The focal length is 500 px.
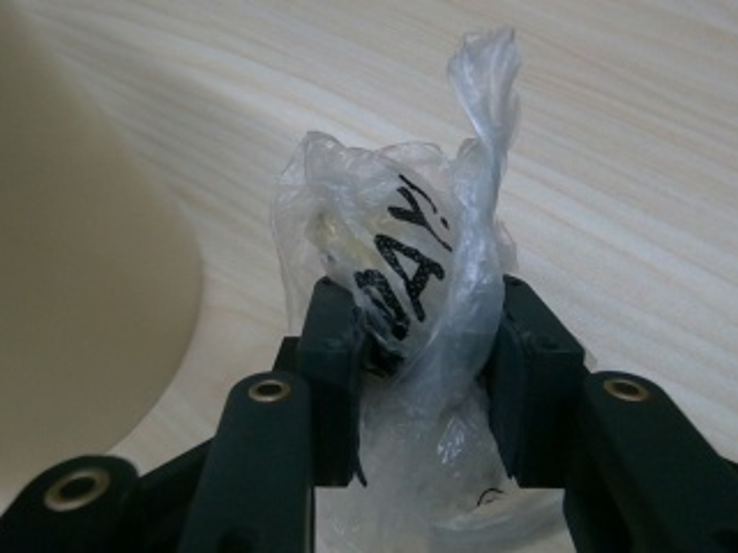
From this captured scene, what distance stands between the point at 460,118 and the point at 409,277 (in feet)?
0.461

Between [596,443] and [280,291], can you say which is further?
[280,291]

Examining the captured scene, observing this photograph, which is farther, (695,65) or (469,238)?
(695,65)

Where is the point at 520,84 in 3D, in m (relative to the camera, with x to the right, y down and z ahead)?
(0.065, -0.082, 0.213)

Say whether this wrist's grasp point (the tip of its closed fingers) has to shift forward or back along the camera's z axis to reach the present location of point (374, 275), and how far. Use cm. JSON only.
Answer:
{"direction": "back", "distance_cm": 2.2}

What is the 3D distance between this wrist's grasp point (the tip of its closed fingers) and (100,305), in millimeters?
87

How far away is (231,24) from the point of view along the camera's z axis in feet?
0.796

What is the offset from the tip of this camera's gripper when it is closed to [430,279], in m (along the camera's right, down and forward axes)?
(0.001, -0.006, -0.023)

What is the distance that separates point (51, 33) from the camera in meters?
0.252

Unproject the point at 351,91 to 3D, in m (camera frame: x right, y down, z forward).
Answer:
(-0.008, -0.082, 0.220)

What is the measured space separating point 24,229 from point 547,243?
160mm

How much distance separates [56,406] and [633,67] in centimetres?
24.7

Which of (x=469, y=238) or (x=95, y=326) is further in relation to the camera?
(x=95, y=326)

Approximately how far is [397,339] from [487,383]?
19 millimetres

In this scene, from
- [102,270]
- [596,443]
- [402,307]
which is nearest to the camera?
[596,443]

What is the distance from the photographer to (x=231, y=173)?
8.26 inches

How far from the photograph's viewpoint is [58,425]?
0.146 m

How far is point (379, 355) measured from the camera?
91 mm

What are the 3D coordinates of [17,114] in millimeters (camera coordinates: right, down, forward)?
(-72, -33, 102)

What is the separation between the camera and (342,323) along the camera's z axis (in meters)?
0.082

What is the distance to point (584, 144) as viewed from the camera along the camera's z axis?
0.199 meters

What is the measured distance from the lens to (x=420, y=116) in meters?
0.212

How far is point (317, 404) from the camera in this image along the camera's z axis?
7.7 centimetres

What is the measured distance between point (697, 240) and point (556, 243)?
50 mm

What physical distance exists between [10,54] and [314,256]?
0.074m

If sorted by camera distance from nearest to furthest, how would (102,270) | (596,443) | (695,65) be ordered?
1. (596,443)
2. (102,270)
3. (695,65)

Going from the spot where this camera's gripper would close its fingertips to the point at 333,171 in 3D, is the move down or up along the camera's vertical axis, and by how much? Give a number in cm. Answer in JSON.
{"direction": "up", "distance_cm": 2.6}
